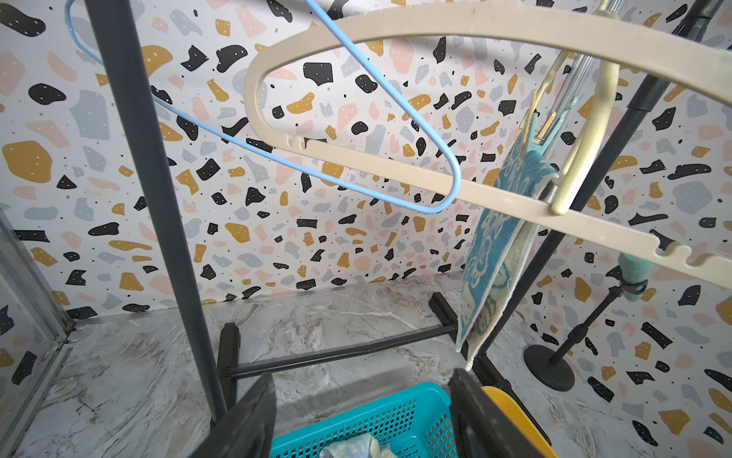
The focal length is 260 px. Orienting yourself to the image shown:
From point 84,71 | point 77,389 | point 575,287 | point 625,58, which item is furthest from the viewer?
point 575,287

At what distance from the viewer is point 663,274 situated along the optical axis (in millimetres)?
529

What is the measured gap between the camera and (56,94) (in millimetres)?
353

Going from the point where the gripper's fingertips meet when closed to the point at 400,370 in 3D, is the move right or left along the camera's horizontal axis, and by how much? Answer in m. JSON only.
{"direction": "right", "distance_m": 0.089}

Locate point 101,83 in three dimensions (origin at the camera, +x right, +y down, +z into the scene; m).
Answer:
(-0.371, -0.207, 0.366)

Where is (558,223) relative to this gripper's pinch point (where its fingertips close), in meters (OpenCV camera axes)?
(0.139, -0.060, 0.087)

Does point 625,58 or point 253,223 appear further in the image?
point 253,223

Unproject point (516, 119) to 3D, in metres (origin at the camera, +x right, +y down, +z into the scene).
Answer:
(0.411, -0.297, 0.684)

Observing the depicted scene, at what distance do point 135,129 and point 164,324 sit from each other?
57.0cm

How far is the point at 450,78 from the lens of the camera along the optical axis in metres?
0.556

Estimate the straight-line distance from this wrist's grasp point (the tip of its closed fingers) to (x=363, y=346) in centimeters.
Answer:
54.6

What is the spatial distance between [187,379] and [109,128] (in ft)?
1.416

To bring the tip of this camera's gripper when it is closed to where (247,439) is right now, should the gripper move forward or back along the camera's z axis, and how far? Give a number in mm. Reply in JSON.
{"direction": "back", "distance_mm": 25}

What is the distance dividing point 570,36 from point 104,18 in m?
0.253

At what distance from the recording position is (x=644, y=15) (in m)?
0.516

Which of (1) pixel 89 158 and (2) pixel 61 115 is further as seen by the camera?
(1) pixel 89 158

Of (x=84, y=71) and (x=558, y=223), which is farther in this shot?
(x=84, y=71)

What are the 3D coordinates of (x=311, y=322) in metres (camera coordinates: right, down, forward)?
(-0.129, 0.201, 0.654)

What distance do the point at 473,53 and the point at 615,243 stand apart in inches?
20.93

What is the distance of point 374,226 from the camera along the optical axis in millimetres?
702

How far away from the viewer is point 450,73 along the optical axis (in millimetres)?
549

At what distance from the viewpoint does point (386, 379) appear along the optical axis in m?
0.569

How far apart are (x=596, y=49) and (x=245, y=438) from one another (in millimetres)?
220

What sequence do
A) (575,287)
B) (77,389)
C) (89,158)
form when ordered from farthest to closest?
(575,287) > (77,389) > (89,158)

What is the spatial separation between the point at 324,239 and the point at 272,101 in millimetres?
315

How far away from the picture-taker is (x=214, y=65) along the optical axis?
1.339 feet

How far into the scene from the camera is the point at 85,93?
36.4 centimetres
